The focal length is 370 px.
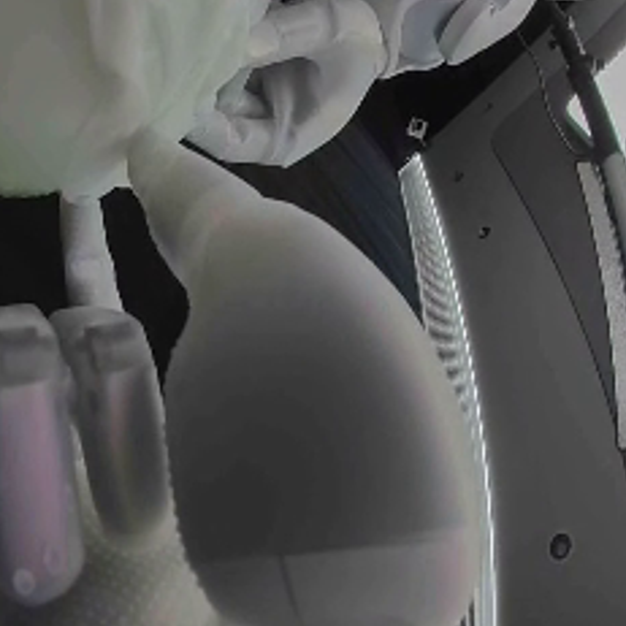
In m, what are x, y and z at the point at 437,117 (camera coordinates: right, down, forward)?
(1.041, -1.163, 2.732)

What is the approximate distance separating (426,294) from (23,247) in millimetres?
2030

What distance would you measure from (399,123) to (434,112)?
29.1cm

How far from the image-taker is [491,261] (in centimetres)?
191.1

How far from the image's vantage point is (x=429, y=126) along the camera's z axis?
9.133 feet

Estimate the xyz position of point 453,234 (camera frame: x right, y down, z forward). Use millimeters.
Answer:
(879, -359, 2229)

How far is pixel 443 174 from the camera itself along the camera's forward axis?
100.74 inches

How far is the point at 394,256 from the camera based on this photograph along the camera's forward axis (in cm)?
198.3

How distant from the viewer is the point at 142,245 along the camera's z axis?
2.302 feet

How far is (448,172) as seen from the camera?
250.9 cm

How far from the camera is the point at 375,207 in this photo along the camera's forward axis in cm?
202.3

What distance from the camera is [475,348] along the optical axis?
5.787 feet

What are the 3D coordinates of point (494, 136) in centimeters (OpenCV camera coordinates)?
(124.4, -85.7, 224.8)

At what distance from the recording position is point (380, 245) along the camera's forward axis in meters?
1.86
